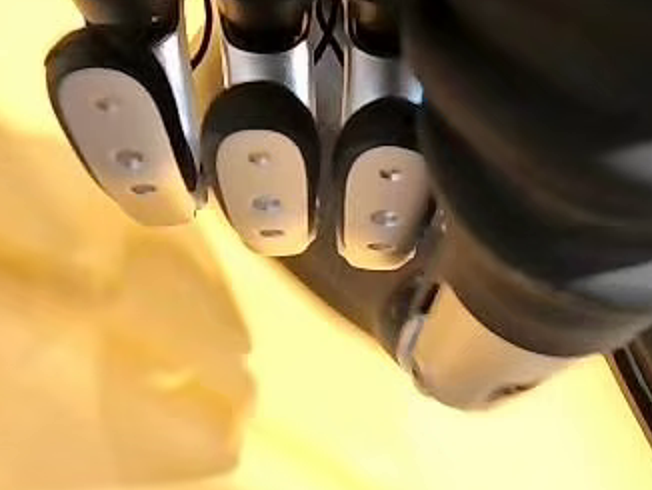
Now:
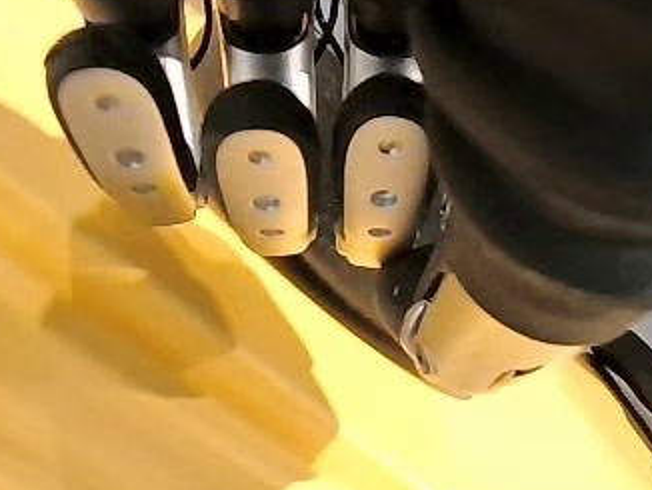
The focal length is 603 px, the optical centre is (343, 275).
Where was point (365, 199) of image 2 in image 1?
moved
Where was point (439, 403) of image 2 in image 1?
hidden
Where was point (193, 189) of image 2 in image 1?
on the gripper
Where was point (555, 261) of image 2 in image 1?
on the gripper
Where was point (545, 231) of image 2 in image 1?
on the gripper
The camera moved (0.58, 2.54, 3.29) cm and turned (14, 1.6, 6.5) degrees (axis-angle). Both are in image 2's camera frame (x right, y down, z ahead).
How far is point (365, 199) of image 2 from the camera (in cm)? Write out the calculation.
Same point in image 1: it moved, so can't triangulate
Estimated depth ≈ 11.3 cm
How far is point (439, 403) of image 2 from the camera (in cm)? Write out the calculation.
Same point in image 1: hidden, so can't triangulate
Estimated depth ≈ 16.9 cm
